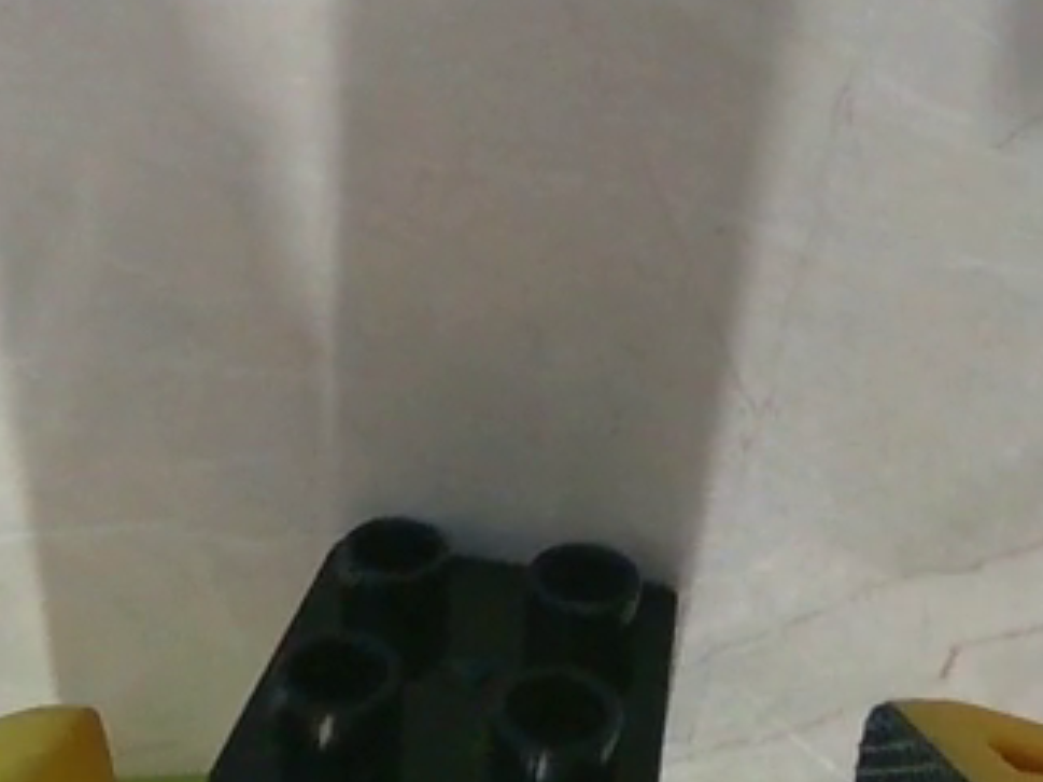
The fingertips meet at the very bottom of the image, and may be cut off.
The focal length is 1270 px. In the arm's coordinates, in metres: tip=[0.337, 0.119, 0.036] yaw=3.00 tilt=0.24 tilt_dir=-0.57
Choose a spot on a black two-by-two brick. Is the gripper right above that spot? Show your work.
Black two-by-two brick: pixel (456, 722)
Going straight down, the gripper lands at: (486, 774)
Offset right in the picture: about -0.003 m
Offset up in the picture: about 0.003 m
Picture right, in the arm's axes = (cos(yaw), sin(yaw)) = (cos(3.00), sin(3.00)) = (-0.990, 0.141)
Picture up, in the arm's axes = (-sin(yaw), cos(yaw)) = (-0.141, -0.990)
Move = offset right * picture right + offset up * picture up = -0.003 * (-0.990, 0.141) + 0.003 * (-0.141, -0.990) = (0.003, -0.003) m
New position = tip + move = (0.337, 0.119) + (0.003, -0.003) = (0.340, 0.116) m
Length of the move = sqrt(0.003^2 + (-0.003)^2) = 0.004 m
Lined up (within 0.02 m)? 0.004 < 0.02, so yes
